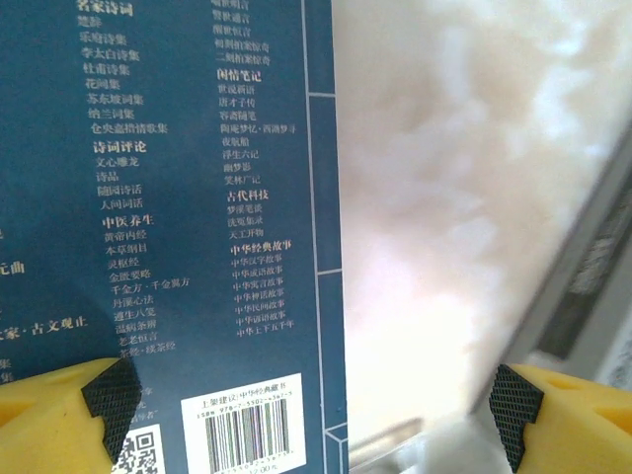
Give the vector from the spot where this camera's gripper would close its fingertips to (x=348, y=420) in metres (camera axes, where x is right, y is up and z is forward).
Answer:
(0.012, -0.027, 0.037)

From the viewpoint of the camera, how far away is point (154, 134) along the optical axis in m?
0.09

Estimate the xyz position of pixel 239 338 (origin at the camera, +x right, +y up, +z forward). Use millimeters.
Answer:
(-19, -26, 103)

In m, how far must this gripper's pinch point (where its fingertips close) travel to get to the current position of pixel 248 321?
0.02

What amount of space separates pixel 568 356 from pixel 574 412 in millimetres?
84

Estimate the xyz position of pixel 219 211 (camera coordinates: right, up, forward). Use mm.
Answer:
(-23, 7, 99)

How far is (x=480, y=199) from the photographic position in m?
0.14

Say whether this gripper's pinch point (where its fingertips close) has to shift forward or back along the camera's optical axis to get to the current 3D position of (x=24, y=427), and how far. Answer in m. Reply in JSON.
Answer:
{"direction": "back", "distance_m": 0.032}

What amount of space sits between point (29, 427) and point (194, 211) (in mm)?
53

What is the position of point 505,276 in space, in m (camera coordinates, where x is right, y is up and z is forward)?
(0.077, -0.014, 0.153)

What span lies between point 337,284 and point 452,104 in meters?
0.08

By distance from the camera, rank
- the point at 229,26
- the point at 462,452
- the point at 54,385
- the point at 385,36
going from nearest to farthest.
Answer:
the point at 54,385 < the point at 229,26 < the point at 385,36 < the point at 462,452

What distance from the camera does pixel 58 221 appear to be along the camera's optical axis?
87mm

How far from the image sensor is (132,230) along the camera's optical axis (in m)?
0.09

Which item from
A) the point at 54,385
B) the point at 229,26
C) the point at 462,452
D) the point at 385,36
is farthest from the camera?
the point at 462,452

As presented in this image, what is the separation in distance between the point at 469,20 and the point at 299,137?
81 mm

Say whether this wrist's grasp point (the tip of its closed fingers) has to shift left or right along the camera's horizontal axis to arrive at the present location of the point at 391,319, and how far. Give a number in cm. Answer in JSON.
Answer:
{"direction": "right", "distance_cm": 2.7}

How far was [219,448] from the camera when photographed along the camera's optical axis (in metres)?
0.10

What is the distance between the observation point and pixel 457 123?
5.34 inches

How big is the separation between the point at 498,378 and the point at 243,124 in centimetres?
8.9

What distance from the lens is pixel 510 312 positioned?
0.512 ft

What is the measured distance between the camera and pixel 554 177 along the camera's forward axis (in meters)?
0.16

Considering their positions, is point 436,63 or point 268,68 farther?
point 436,63

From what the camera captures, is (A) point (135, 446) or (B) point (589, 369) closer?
(A) point (135, 446)

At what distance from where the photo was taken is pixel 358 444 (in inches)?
5.26

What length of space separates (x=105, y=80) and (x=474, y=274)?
133 millimetres

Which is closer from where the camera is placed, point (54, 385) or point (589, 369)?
point (54, 385)
